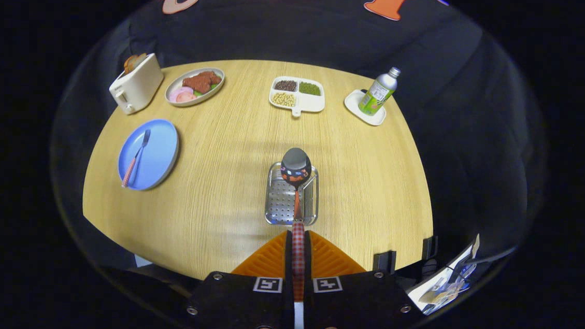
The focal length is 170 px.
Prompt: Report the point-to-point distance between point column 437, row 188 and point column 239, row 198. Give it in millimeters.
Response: 616 millimeters.

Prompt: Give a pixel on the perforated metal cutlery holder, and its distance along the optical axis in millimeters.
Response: column 280, row 205, 309 millimeters

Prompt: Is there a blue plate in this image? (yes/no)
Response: Yes.

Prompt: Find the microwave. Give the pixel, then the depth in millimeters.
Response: Not found.

